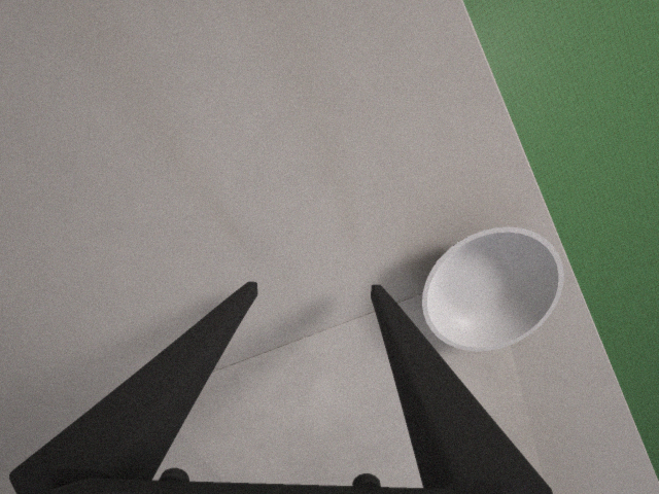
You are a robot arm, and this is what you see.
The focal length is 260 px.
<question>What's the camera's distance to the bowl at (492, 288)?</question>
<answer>17.1 cm</answer>
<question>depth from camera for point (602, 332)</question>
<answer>108.3 cm</answer>
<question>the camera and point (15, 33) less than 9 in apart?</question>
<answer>yes</answer>
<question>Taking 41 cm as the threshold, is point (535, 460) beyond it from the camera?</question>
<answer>no</answer>
